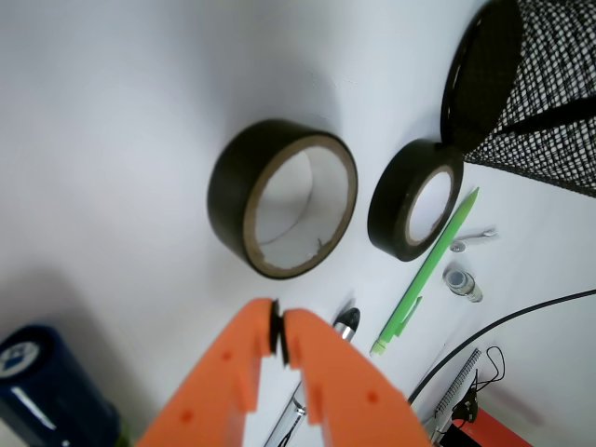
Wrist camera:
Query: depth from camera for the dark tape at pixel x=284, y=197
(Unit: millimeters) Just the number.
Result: 113
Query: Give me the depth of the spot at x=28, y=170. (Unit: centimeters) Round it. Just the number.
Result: 6
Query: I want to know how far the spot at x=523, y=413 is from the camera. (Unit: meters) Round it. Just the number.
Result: 0.92
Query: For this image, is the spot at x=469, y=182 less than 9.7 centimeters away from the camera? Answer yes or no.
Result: No.
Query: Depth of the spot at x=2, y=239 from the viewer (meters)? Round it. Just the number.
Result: 0.06
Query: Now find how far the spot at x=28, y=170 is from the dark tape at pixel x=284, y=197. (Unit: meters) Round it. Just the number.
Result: 0.07
